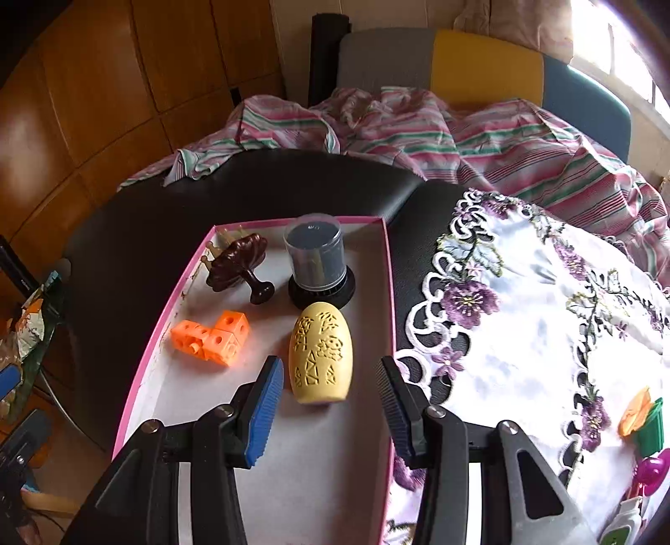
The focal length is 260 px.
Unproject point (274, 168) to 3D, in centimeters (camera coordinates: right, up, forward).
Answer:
(-10.1, 23.0, 42.8)

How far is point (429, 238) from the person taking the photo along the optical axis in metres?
0.261

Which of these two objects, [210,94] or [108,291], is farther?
[210,94]

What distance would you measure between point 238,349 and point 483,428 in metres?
0.176

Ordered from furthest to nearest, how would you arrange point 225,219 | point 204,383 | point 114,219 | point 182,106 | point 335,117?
point 182,106 > point 335,117 > point 114,219 > point 225,219 > point 204,383

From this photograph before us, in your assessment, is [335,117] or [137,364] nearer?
[137,364]

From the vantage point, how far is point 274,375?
10.2cm

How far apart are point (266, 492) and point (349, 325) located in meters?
0.140

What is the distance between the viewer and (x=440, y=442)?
6.3 cm

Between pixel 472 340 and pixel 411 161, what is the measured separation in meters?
0.382

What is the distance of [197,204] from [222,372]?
327 mm

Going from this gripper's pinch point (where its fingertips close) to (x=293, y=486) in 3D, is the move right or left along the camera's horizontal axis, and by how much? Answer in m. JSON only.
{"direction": "left", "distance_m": 0.024}

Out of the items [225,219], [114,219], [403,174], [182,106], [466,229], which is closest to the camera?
[466,229]

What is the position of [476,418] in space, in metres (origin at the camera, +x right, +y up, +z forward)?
(0.105, -0.089, 0.146)

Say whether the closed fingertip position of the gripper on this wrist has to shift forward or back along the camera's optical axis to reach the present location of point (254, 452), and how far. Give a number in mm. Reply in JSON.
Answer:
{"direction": "back", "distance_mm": 63}

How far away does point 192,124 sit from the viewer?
31.79 inches

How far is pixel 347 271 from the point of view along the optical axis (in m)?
0.215

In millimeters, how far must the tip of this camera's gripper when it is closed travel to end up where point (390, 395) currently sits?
42

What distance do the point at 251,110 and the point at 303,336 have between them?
691mm

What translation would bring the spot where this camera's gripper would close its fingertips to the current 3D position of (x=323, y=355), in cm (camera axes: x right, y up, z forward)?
(-0.5, -0.2, 2.9)

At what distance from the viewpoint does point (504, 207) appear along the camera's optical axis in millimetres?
285

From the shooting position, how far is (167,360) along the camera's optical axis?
19.2 cm

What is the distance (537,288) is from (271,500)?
30.5 cm

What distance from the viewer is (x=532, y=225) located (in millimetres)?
261

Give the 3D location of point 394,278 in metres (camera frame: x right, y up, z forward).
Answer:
(0.060, 0.014, 0.231)

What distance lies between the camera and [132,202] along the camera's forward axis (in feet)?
1.581

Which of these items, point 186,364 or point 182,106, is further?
point 182,106
